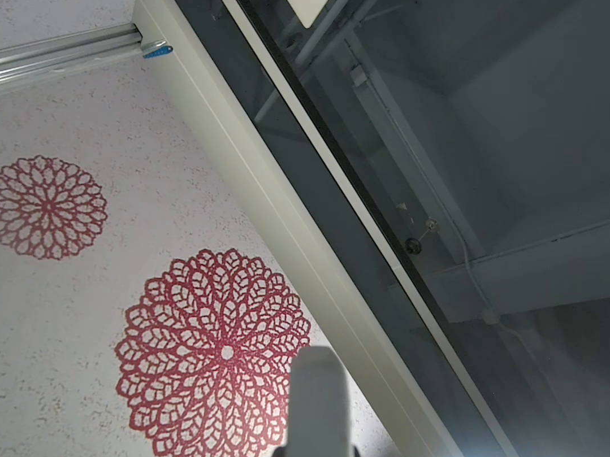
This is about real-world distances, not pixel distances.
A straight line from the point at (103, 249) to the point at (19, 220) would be 0.125 metres long.
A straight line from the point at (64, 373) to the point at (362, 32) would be 2.119 metres long.
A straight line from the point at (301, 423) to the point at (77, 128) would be 0.782 metres long.
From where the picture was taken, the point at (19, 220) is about 0.619 metres away.
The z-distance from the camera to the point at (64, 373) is 0.588 metres.
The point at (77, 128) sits 0.705 metres from the camera.
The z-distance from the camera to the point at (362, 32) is 2.170 metres.
